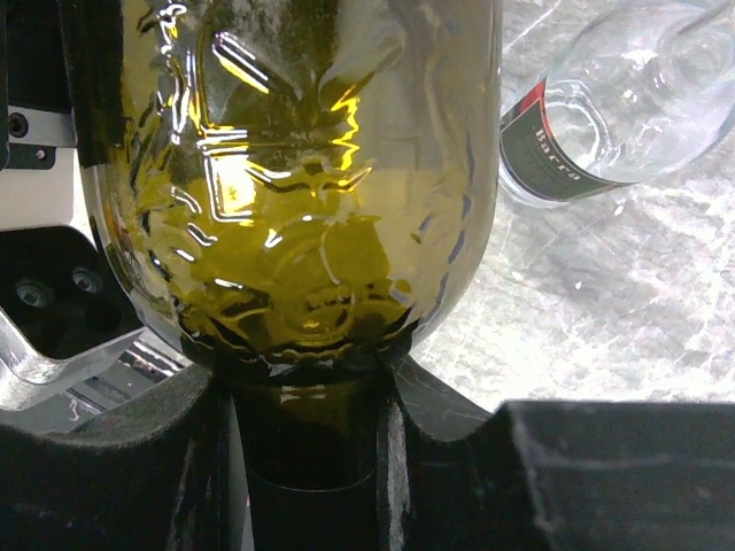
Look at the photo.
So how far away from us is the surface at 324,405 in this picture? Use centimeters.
9.9 cm
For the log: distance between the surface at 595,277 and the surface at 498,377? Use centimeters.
10.9 cm
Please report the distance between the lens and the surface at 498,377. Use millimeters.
397 mm
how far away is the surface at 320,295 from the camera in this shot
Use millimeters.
85 mm
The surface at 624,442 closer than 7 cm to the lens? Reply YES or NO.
YES
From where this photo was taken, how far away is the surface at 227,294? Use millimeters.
84 mm
